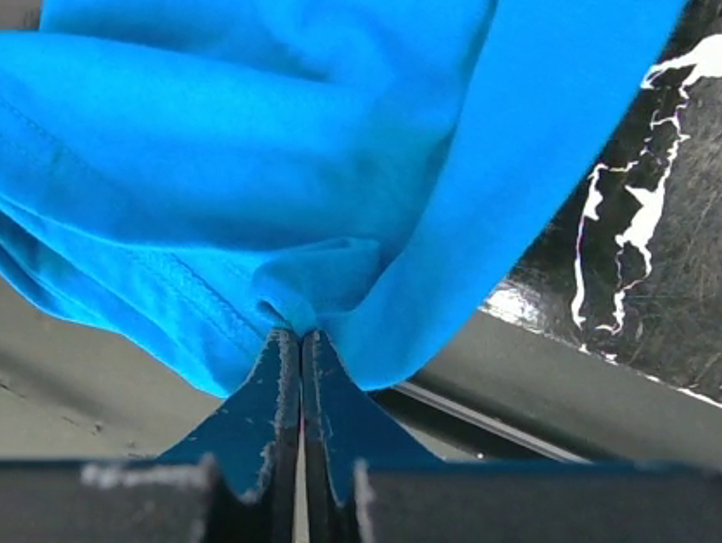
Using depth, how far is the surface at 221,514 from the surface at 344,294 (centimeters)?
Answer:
13.2
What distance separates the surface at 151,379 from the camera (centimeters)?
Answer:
23.2
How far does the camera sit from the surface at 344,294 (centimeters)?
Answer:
17.1
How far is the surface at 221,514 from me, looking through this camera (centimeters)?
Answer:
4.0
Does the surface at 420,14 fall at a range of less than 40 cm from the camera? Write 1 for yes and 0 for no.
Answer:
1
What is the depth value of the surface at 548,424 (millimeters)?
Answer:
199
